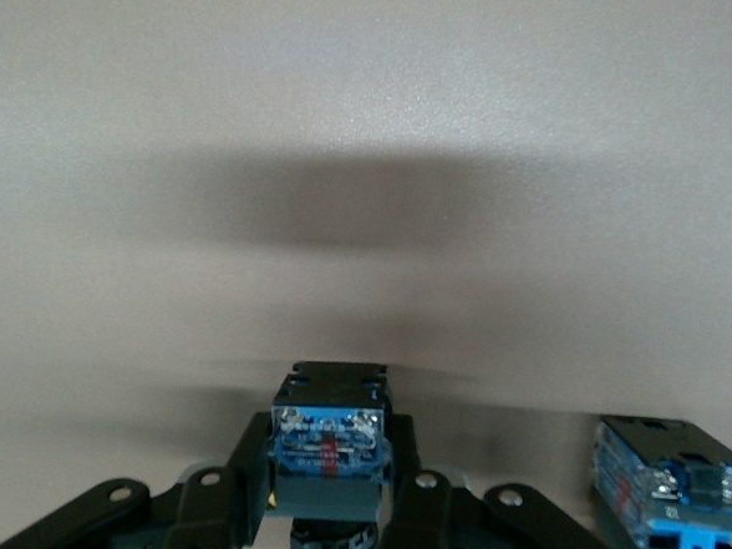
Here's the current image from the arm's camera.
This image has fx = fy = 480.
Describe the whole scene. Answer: A plain, light grey surface fills most of the view, with soft dark shadows across it. Along the bottom edge are black mechanical parts with screws, and two see-through blue casings with dark tops and electronics inside.
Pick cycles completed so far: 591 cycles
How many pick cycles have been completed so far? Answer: So far, 591 cycles have been completed.
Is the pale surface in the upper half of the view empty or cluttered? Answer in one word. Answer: Empty
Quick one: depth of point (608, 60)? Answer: ~5 in
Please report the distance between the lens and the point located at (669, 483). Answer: ~5 in
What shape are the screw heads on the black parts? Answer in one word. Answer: Round
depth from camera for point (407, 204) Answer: ~6 in
